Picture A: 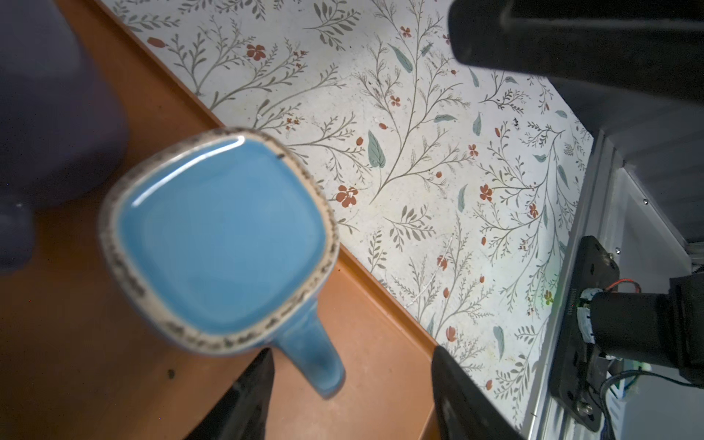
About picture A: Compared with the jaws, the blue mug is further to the left in the image.
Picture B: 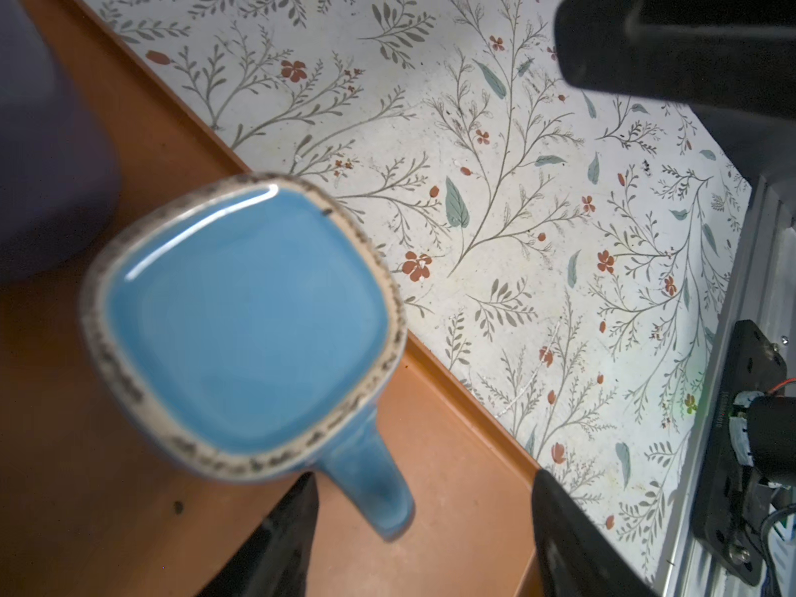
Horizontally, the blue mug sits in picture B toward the left.
